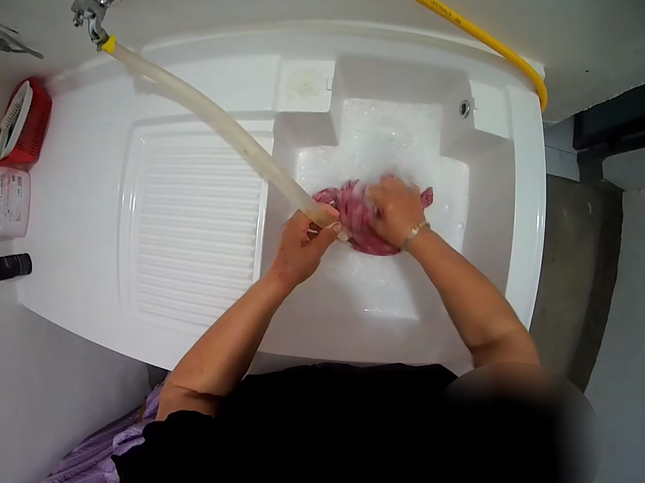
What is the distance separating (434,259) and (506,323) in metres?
0.143

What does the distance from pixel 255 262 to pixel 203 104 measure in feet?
0.813

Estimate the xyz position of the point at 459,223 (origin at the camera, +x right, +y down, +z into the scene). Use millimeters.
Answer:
(288, -35, 568)

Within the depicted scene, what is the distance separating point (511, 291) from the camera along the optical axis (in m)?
0.405

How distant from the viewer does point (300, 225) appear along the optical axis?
1.247 ft

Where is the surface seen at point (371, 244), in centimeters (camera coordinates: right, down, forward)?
(8.7, 0.6, 52.1)

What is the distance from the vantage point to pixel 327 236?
0.385m

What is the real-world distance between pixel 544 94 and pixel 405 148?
0.308 m

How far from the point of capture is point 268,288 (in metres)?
0.364

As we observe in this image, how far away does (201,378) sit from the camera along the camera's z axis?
0.305 m

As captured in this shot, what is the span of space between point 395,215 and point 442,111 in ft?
0.869

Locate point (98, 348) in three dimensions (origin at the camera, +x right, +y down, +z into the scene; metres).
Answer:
(-0.728, 0.360, 0.706)

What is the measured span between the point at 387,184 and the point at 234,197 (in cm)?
24.5

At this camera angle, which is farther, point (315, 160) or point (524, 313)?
point (315, 160)

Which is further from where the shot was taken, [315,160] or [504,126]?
[315,160]

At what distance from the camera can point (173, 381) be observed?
0.301 metres

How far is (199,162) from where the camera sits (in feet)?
1.414

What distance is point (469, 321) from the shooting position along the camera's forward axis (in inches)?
13.36

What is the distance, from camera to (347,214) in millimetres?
487

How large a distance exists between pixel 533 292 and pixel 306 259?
38.3 cm
